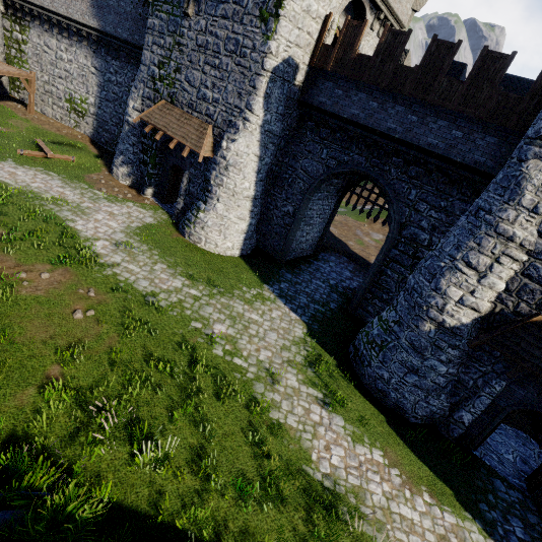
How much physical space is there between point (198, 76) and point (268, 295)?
38.4ft

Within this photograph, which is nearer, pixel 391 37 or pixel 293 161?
pixel 391 37

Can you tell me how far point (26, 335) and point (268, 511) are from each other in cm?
790

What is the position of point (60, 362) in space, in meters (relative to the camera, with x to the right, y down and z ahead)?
(-5.68, 2.46, 8.97)

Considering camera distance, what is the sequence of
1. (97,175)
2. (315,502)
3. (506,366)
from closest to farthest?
(315,502)
(506,366)
(97,175)

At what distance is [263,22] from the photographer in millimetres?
13416

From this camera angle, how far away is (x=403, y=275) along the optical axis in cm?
1503

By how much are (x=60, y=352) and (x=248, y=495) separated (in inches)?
246

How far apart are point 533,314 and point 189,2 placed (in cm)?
1963

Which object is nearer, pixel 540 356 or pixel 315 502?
pixel 315 502

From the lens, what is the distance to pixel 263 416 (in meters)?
9.77

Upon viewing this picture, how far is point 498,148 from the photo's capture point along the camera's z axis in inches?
457

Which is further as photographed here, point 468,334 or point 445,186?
point 445,186

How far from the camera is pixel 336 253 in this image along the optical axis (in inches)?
953

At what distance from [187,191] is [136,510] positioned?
585 inches

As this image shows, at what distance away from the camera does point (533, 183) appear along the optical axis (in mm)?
8997

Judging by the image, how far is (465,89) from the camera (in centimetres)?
1169

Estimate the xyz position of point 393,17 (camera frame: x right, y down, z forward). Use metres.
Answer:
(6.87, -14.23, 17.47)

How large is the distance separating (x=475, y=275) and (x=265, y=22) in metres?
13.0

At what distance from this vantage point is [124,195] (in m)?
19.5

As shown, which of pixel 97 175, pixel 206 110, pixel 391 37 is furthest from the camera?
pixel 97 175

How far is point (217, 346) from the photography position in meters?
11.5

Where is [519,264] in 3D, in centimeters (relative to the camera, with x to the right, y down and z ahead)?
(746, -22, 966)
